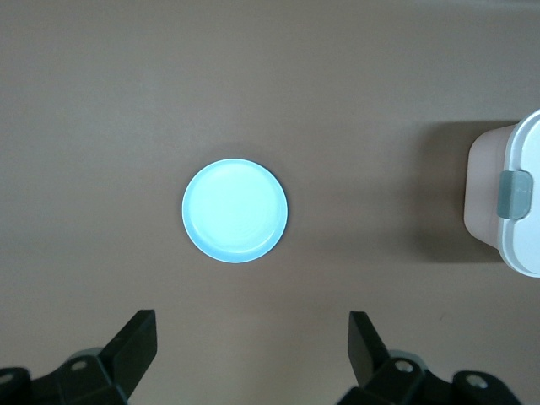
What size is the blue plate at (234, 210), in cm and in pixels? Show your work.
Actual size ≈ 18.7 cm
Edge pixels: (181, 210), (288, 210)
Apparent size = 288 - 181 = 107 px
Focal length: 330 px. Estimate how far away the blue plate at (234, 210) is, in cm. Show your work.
Depth = focal length · actual size / apparent size = 330 · 18.7 / 107 = 57.7 cm
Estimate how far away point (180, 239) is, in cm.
59.9
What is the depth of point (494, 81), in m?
0.56
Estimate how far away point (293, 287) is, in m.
0.61
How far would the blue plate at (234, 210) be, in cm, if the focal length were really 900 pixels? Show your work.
Depth = focal length · actual size / apparent size = 900 · 18.7 / 107 = 157.3 cm
